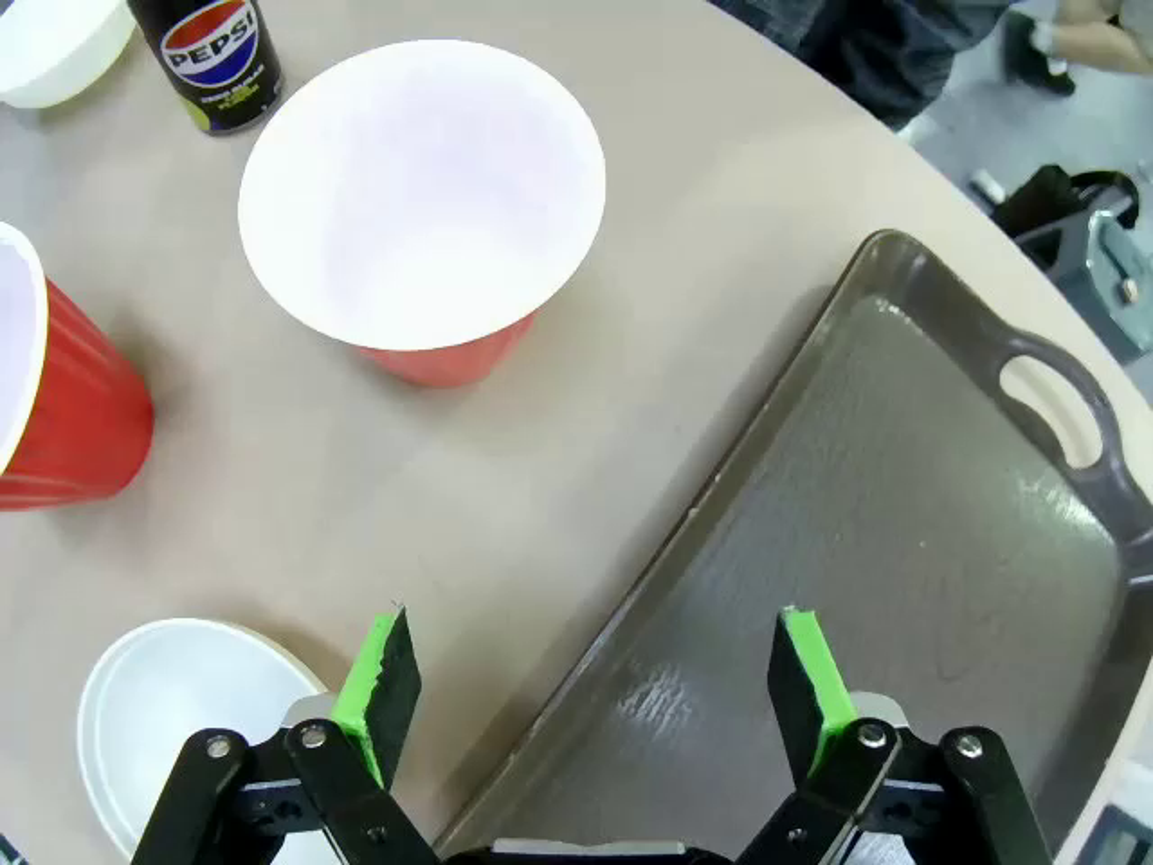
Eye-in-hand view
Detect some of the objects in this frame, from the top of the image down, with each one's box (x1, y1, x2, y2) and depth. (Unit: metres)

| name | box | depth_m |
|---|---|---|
| black Pepsi can | [128, 0, 283, 133] | 0.212 |
| red plastic cup | [0, 223, 153, 510] | 0.167 |
| dark metal baking tray | [441, 232, 1153, 856] | 0.263 |
| white bowl | [77, 620, 337, 865] | 0.210 |

